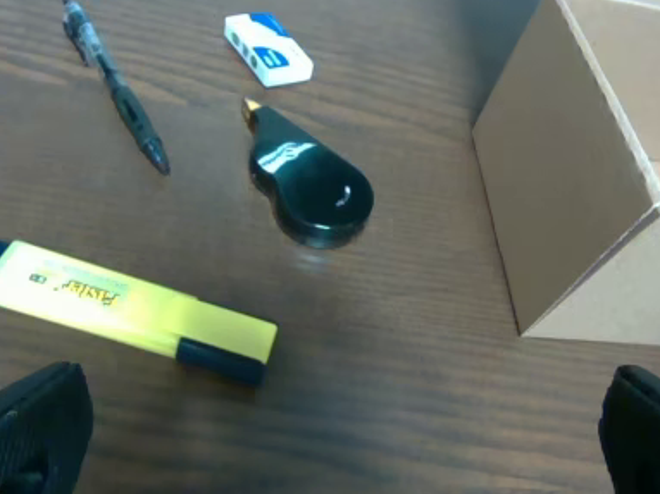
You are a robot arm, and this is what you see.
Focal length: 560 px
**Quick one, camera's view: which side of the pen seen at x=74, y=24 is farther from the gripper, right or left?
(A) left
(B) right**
A

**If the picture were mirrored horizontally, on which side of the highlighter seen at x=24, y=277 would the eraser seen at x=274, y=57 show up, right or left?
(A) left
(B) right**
A

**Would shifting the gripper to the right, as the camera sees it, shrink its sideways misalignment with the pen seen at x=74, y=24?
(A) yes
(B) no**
B

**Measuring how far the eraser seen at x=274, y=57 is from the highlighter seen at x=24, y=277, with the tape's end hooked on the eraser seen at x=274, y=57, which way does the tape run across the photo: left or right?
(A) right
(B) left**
B

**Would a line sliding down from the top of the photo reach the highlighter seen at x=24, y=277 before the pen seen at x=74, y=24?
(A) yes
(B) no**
B

